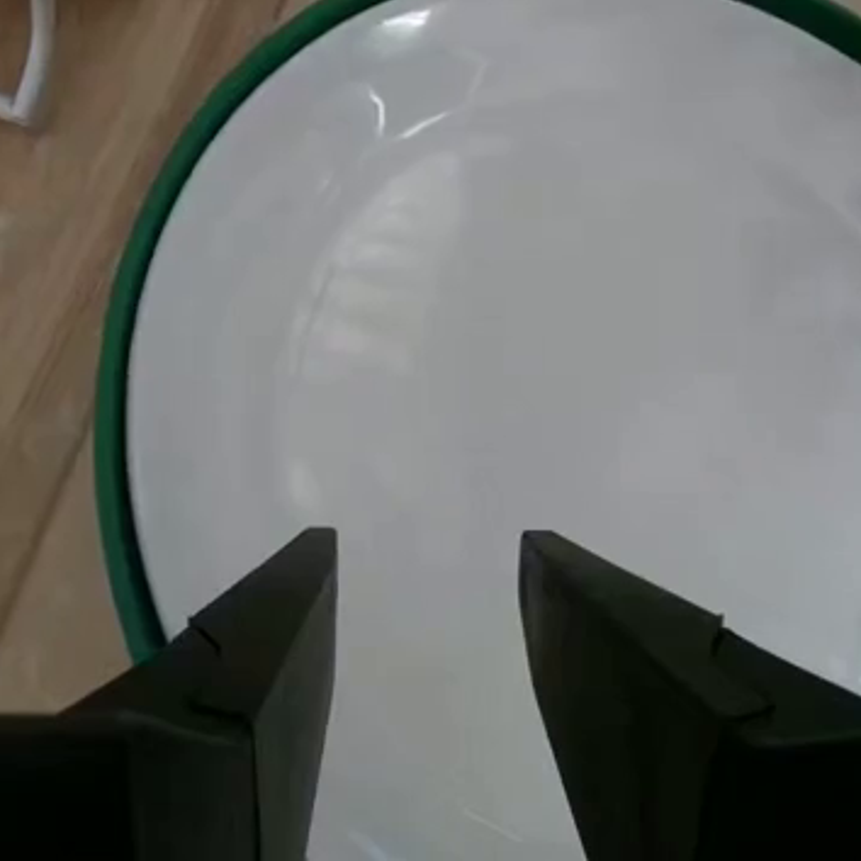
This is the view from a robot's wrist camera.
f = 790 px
the white plate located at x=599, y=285 L-R distance from jaws: 56 mm to the right
forward reach from the fingertips to the white plate: 120 mm
the white plate above/below tool axis (wrist cam): 19 mm up
